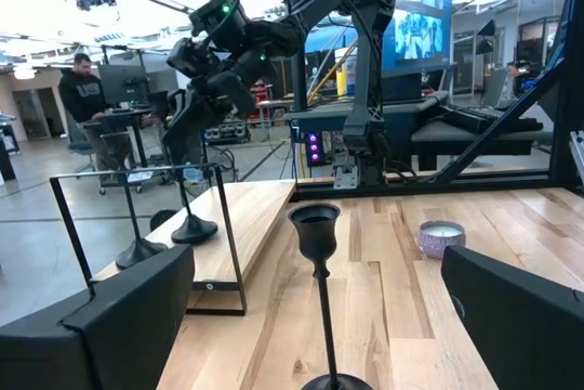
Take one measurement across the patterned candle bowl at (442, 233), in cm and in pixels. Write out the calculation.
Real size: about 7.0 cm
Edge pixels: (419, 240), (465, 240)
Size in the image = 465 - 419 = 46 px
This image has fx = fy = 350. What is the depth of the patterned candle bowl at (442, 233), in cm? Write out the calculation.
Depth = focal length * real size / size in the image = 350 * 7.0 / 46 = 53.3 cm
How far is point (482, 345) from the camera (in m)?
0.089
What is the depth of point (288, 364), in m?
0.372
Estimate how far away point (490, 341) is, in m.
0.086
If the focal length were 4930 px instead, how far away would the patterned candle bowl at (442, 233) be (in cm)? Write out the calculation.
Depth = focal length * real size / size in the image = 4930 * 7.0 / 46 = 750.2 cm
